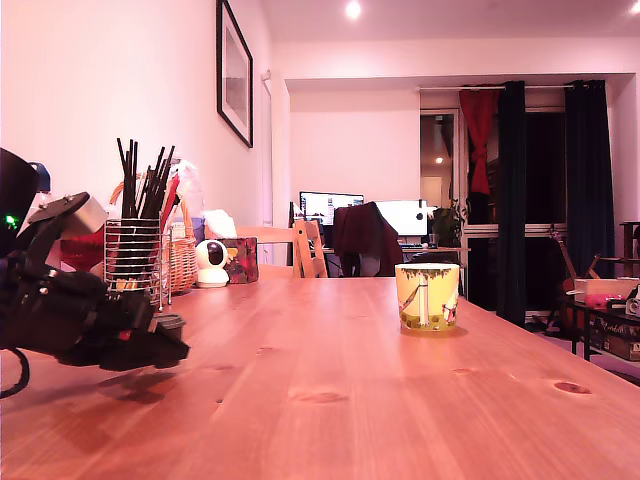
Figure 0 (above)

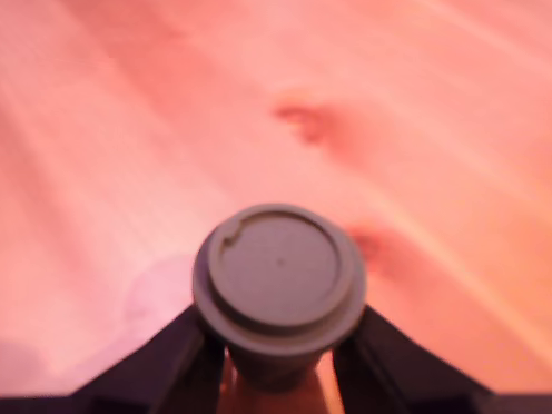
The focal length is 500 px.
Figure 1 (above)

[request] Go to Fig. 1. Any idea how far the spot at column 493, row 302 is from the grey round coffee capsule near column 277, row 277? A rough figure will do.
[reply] 94 mm.
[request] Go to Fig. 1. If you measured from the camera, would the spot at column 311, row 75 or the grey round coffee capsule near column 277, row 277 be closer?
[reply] The grey round coffee capsule near column 277, row 277.
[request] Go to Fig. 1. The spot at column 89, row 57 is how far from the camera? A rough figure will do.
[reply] 234 mm.
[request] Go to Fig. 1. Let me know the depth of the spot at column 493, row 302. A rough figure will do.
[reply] 162 mm.
